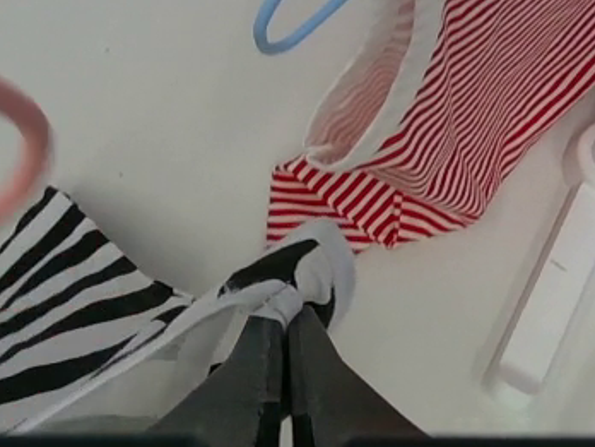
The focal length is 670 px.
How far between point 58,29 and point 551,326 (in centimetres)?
43.1

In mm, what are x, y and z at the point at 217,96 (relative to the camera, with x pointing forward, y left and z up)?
(511, 60, 96)

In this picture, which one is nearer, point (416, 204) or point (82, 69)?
point (416, 204)

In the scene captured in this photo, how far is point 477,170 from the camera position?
403 mm

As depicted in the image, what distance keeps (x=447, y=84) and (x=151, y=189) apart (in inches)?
10.44

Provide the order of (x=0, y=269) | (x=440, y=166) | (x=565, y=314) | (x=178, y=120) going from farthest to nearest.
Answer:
(x=178, y=120), (x=0, y=269), (x=565, y=314), (x=440, y=166)

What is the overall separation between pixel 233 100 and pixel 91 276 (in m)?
0.167

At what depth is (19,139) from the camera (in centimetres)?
50.7

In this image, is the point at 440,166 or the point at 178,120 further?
the point at 178,120

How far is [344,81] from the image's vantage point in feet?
0.918

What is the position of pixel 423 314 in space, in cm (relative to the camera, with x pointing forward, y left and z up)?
(45.4, -8.5, -6.2)

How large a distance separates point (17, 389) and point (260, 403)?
39.4cm

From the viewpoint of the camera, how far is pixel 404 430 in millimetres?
80

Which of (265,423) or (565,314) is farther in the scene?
(565,314)

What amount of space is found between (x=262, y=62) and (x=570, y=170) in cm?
24.0

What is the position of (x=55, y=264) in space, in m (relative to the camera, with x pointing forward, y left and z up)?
(0.465, 0.169, -0.029)

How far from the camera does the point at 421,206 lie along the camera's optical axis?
457 mm

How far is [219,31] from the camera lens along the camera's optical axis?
0.528m

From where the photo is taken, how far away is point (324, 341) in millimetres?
119

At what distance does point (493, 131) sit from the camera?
38.3cm

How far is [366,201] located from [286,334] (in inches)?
13.65

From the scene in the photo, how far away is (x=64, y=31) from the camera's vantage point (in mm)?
535

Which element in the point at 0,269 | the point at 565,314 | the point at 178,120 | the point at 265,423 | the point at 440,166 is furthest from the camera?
the point at 178,120
